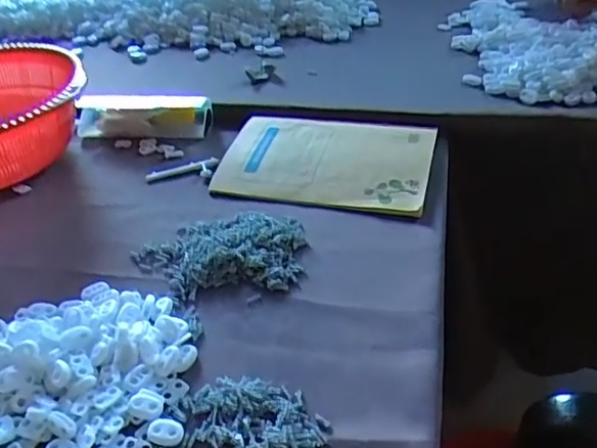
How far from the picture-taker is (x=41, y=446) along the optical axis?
0.37m

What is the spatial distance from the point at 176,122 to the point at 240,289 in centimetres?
29.9

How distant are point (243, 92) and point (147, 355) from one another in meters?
0.44

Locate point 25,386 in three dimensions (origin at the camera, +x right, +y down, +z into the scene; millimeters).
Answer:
(-184, 109, 391)

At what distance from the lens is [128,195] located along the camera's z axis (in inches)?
23.00

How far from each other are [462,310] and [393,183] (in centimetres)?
28.9

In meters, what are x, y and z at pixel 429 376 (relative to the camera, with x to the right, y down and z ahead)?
(0.087, 0.102, 0.387)

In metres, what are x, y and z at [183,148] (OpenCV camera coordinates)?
(-0.132, -0.086, 0.665)

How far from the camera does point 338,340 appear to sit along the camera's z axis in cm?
41.8

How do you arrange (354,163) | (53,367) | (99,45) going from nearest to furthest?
1. (53,367)
2. (354,163)
3. (99,45)

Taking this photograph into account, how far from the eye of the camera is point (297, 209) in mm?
540

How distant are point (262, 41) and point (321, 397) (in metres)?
0.61

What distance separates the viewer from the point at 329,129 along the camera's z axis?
637 mm

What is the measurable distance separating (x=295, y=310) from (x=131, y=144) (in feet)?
1.11

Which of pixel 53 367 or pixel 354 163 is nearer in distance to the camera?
pixel 53 367

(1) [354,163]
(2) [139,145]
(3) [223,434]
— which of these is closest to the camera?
(3) [223,434]

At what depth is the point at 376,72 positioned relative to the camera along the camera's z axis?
30.91 inches

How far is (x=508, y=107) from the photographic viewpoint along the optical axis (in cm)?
64.0

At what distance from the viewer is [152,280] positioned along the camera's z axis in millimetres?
484

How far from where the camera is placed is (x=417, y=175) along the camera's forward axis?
558mm

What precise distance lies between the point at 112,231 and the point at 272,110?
0.24 meters

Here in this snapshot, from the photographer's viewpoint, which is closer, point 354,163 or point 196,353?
point 196,353
